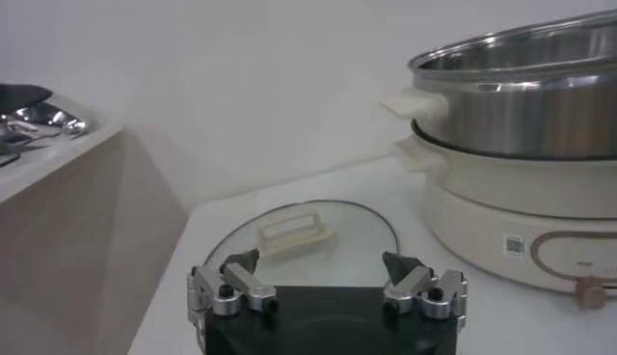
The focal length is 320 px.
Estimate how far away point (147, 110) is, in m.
0.612
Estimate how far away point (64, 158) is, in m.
0.456
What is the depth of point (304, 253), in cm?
45.4
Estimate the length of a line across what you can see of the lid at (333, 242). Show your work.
Actual span ~ 27.7 cm
Endpoints: (222, 241), (398, 244)
Apparent span = sqrt((398 - 222)**2 + (244 - 241)**2) = 176 px
